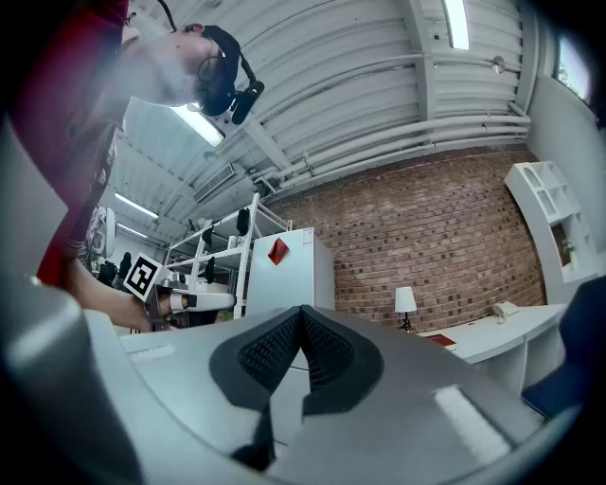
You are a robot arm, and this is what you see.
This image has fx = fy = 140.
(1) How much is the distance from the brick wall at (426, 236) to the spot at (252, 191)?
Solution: 2.31 meters
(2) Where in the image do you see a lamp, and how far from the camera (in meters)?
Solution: (406, 301), 0.83 meters
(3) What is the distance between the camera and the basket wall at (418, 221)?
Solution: I can't spot any basket wall.
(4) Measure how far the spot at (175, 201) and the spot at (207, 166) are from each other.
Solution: 1.70 meters
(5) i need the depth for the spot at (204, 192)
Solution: 2.15 meters
